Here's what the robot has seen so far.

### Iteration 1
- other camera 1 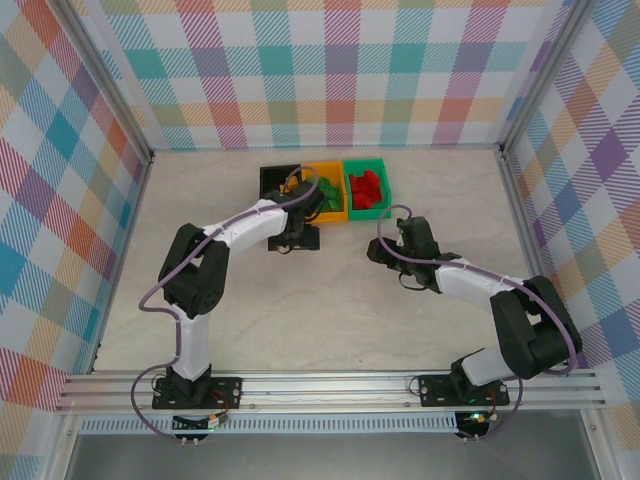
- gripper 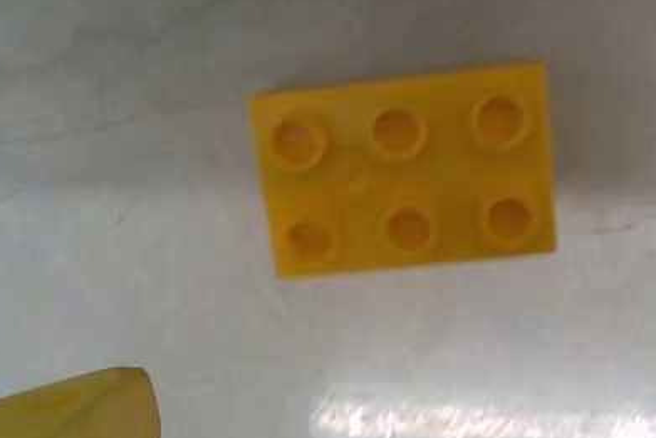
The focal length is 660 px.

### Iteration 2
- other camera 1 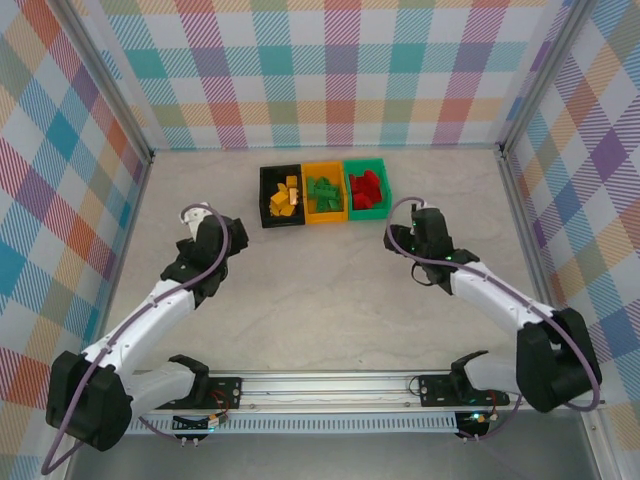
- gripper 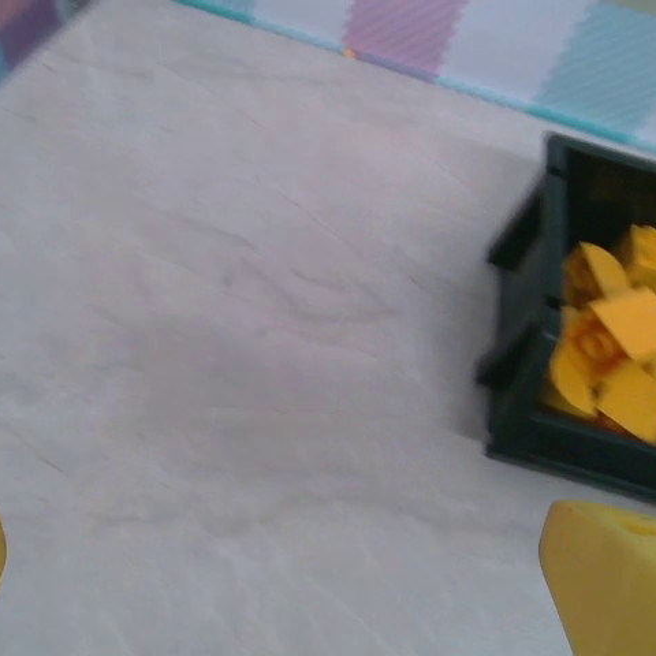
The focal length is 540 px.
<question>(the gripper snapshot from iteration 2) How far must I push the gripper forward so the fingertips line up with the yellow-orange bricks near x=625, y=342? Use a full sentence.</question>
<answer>Projected onto the approach axis, the distance from the fingertips to the yellow-orange bricks near x=625, y=342 comes to 15.3 centimeters.</answer>
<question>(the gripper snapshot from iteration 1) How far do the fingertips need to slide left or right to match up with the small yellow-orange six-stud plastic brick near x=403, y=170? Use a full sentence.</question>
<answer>To be in line with the small yellow-orange six-stud plastic brick near x=403, y=170, the fingertips should slide 0.3 centimeters to the left.</answer>
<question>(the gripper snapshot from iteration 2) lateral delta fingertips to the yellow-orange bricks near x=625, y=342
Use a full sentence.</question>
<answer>Seen from the wrist camera, the yellow-orange bricks near x=625, y=342 is offset from the fingertips by 16.7 centimeters to the right.</answer>
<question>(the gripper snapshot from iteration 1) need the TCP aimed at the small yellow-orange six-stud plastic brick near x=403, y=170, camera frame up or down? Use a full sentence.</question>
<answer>In the wrist camera image, pointing straight at the small yellow-orange six-stud plastic brick near x=403, y=170 requires the gripper to move up.</answer>
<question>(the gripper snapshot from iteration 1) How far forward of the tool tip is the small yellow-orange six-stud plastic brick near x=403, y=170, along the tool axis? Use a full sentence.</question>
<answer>The approach-axis offset between the TCP and the small yellow-orange six-stud plastic brick near x=403, y=170 is 2.7 centimeters.</answer>
